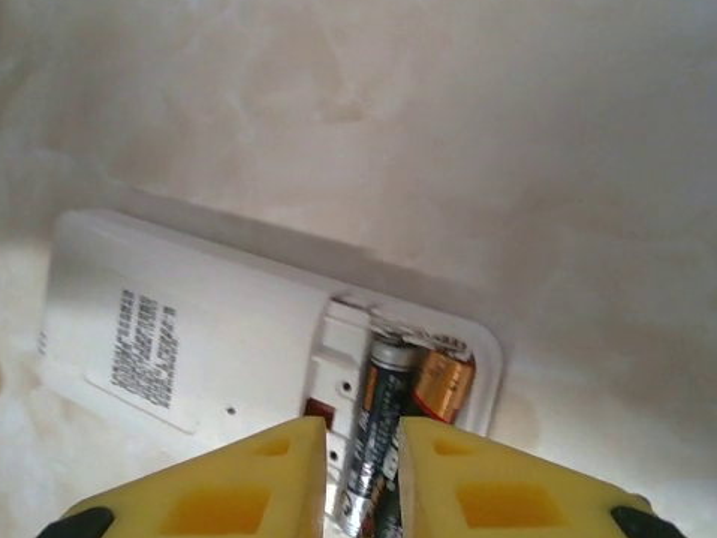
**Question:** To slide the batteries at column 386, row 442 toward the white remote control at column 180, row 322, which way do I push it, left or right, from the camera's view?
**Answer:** left

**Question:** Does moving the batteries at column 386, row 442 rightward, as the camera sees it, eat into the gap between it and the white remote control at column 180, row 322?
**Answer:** no

